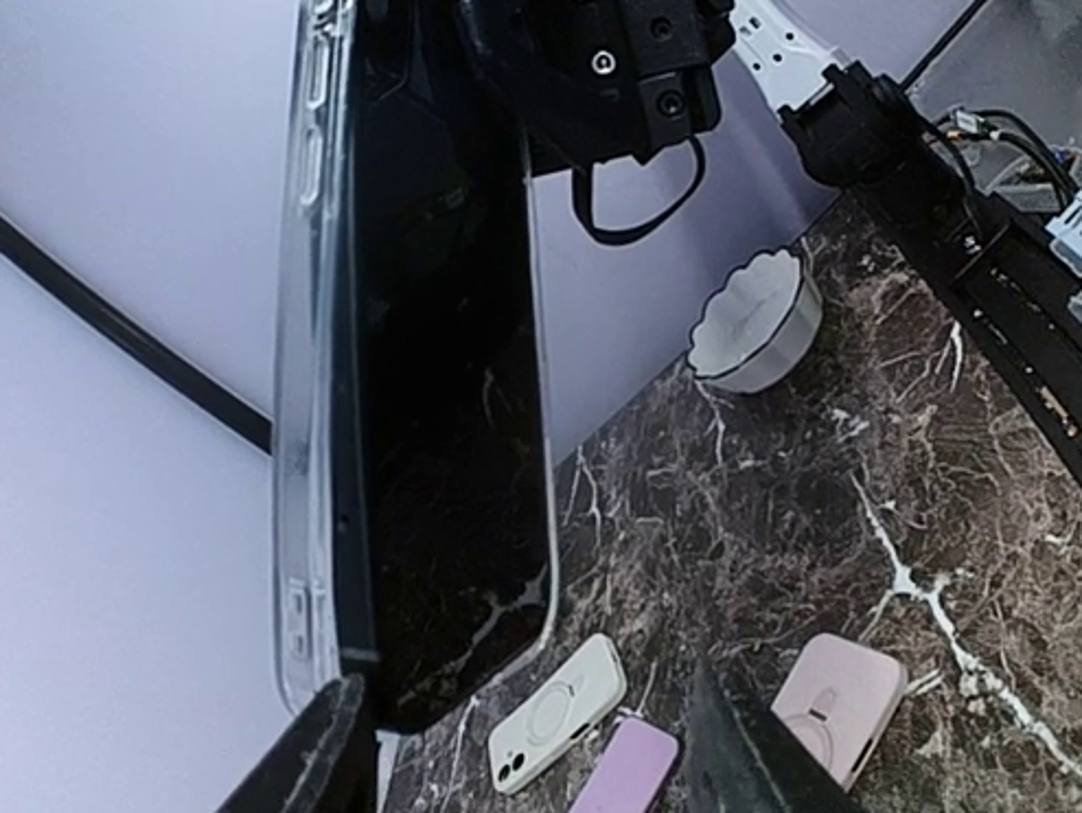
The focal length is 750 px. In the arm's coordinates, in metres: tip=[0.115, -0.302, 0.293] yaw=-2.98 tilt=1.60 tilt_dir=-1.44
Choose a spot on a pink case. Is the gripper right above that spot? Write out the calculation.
Pink case: at (616, 796)
Where the gripper would land: below the picture
Error right in the picture ≈ -0.251 m
Error up in the picture ≈ 0.210 m
Picture right, in the arm's axes = (cos(yaw), sin(yaw)) = (cos(-2.98), sin(-2.98)) = (-0.987, -0.161)
Picture up, in the arm's axes = (-sin(yaw), cos(yaw)) = (0.161, -0.987)
Move = error right * picture right + error up * picture up = -0.251 * (-0.987, -0.161) + 0.210 * (0.161, -0.987) = (0.282, -0.167) m
Target = tip + move = (0.115, -0.302) + (0.282, -0.167) = (0.397, -0.469) m
Length of the move = sqrt(0.282^2 + (-0.167)^2) = 0.328 m
Lined up (within 0.02 m)? 0.328 >= 0.02, so no
